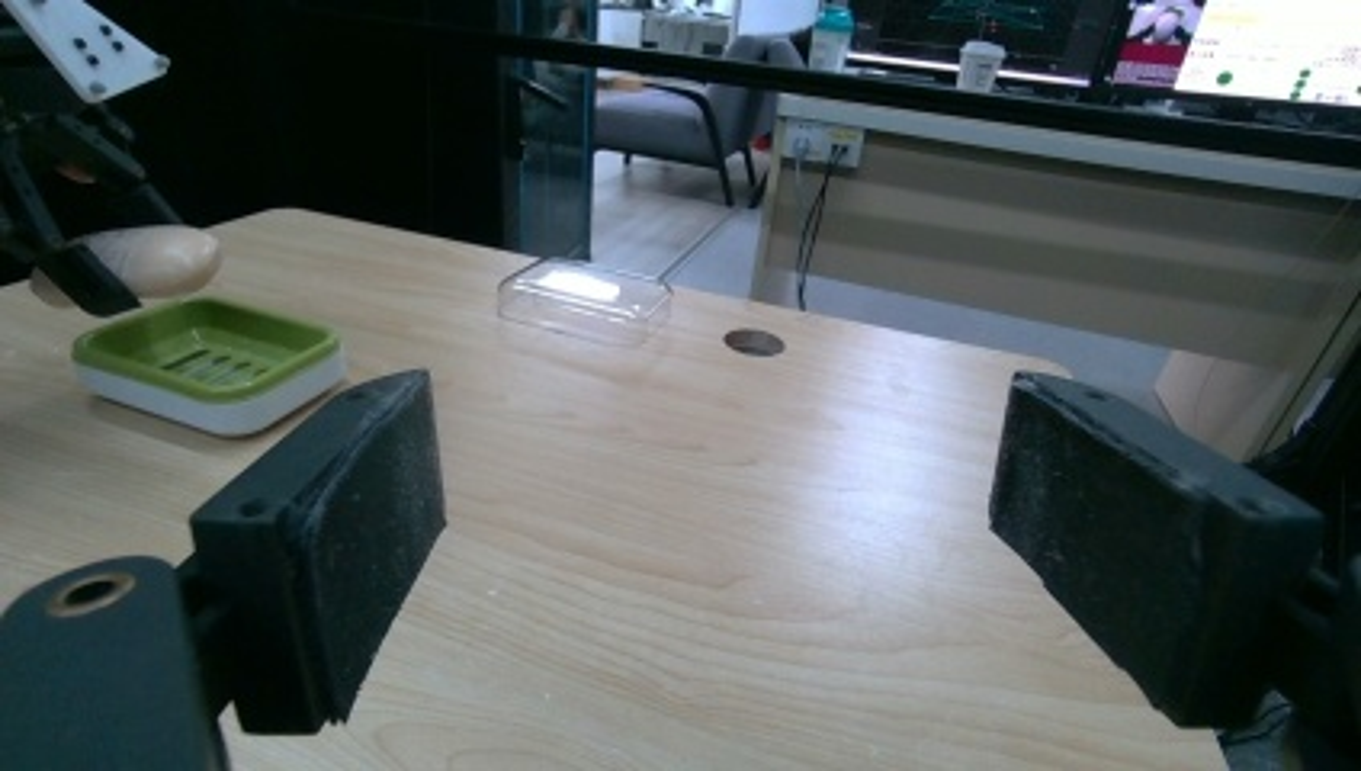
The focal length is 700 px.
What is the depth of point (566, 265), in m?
0.607
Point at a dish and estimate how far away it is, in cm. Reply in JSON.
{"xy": [210, 354], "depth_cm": 44.9}
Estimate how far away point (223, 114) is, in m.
1.079
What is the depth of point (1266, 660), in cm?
7.1
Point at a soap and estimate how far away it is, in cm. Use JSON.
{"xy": [152, 258], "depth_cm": 36.4}
